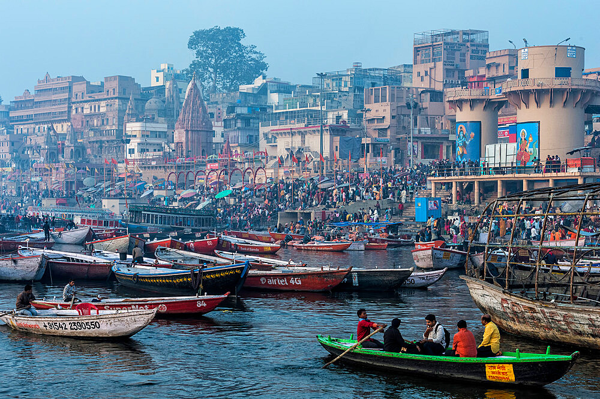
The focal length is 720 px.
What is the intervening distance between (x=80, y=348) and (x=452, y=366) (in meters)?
9.43

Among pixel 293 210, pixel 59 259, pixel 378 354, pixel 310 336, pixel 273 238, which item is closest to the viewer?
pixel 378 354

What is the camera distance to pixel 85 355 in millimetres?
17562

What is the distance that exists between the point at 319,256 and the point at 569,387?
86.1ft

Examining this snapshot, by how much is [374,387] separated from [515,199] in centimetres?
773

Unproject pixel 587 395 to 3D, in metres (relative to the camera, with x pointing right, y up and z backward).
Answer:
(5.68, -3.86, -14.11)

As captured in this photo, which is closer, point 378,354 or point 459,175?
point 378,354

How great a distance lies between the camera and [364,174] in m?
62.4

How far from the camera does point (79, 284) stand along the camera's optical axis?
1164 inches

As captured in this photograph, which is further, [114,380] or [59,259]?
[59,259]

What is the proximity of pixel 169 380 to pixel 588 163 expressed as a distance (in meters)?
35.8

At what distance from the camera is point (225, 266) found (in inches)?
963

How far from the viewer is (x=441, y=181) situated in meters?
51.2

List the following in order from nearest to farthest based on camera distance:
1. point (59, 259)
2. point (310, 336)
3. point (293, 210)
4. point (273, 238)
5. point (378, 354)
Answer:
point (378, 354), point (310, 336), point (59, 259), point (273, 238), point (293, 210)

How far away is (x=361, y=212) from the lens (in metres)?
50.6

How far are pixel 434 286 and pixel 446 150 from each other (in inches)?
1786

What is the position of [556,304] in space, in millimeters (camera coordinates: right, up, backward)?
(5980, -2455, -16672)

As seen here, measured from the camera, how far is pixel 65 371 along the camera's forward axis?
53.4 feet

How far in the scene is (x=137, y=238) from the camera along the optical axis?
131 ft

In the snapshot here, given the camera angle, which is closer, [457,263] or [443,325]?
[443,325]

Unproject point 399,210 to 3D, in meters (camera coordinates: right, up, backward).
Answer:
(7.08, -0.79, -50.69)

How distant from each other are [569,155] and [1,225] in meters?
44.5

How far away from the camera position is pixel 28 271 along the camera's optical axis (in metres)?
29.8
